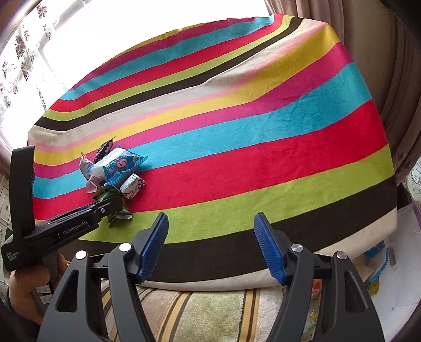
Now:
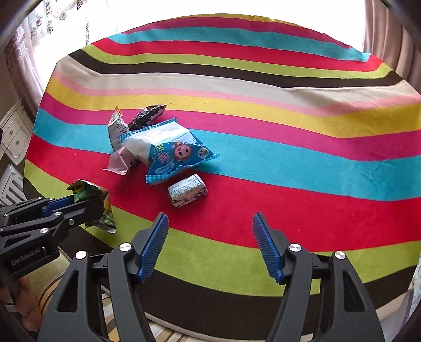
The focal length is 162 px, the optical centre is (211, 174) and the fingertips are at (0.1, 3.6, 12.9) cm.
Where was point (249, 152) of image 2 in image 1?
[170, 146]
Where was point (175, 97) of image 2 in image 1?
[120, 130]
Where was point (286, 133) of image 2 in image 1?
[200, 119]
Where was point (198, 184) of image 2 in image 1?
[135, 178]
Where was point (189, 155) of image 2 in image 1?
[126, 163]
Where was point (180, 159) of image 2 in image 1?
[121, 168]
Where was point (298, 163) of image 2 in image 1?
[210, 137]
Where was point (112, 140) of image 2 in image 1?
[85, 175]
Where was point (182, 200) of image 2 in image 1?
[130, 192]
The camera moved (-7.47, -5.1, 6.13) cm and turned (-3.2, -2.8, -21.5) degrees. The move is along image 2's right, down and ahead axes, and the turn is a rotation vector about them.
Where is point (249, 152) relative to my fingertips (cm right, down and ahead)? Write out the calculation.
Match in image 1: (170, 146)
Lens distortion: small
Without the rotation = (170, 146) rotated by (3.2, 2.8, 21.5) degrees = (192, 125)
Disparity in x = 192 - 249 = -57 px
Pixels from centre = 192 - 211 = -19 px
Depth = (focal length · move right - pixels from centre · move ahead) / disparity = (162 · (-7.47) - (-19) · 6.13) / (-57) = (-1210.14 - (-116.47)) / (-57) = -1093.67 / (-57) = 19.2 cm
Right of the camera ≈ 4.6 cm
Down from the camera ≈ -2.7 cm
From the fingertips = (right, down, depth) - fingertips = (4.6, -2.7, 19.2) - (0.1, 3.6, 12.9) = (4.5, -6.3, 6.3) cm
If I closed now, would that point be between the fingertips? no
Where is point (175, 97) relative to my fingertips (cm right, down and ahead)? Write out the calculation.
Match in image 1: (120, 130)
Lens distortion: too large to triangulate
Estimated depth ≈ 26.8 cm
Right of the camera ≈ -6.6 cm
Down from the camera ≈ -14.1 cm
From the fingertips = (right, down, depth) - fingertips = (-6.6, -14.1, 26.8) - (0.1, 3.6, 12.9) = (-6.7, -17.7, 13.9) cm
If I closed now, would that point be between the fingertips? no
